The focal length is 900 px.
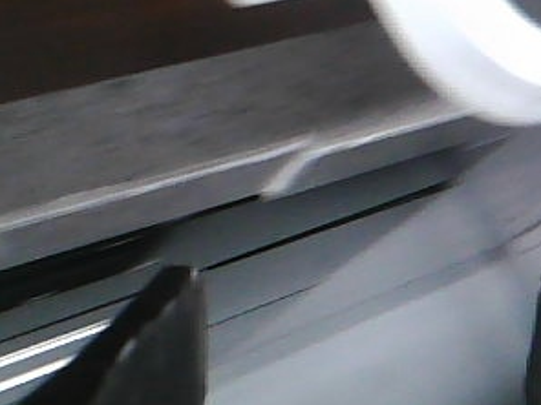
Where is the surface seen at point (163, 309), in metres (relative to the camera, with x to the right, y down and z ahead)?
(-0.011, 0.011, 0.101)

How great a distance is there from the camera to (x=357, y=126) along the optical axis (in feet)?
0.954

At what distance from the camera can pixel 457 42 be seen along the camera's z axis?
0.110 metres

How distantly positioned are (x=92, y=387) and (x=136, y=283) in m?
0.255

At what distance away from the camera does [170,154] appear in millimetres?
248

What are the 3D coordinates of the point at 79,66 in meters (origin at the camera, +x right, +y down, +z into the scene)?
(-0.027, -0.019, 0.129)

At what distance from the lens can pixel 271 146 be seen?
275 mm

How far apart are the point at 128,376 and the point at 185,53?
0.212ft

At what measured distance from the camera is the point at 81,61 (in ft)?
0.418

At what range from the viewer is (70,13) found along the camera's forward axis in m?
0.113

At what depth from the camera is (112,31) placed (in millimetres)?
123

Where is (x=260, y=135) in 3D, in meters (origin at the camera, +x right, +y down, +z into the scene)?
(-0.003, -0.019, 0.267)

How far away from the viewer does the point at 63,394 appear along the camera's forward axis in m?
0.087

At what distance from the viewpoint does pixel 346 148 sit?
28.6 centimetres
